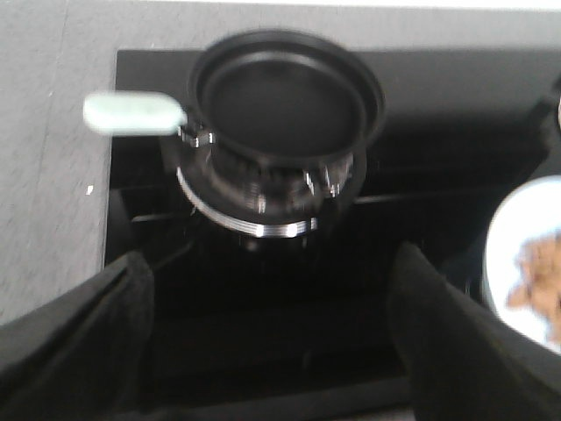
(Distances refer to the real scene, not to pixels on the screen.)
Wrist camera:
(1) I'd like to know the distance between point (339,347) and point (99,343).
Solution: Approximately 271 millimetres.
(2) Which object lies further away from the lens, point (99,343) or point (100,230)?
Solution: Point (100,230).
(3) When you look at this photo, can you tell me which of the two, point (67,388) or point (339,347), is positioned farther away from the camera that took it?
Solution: Point (339,347).
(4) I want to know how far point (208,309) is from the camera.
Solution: Approximately 331 millimetres.
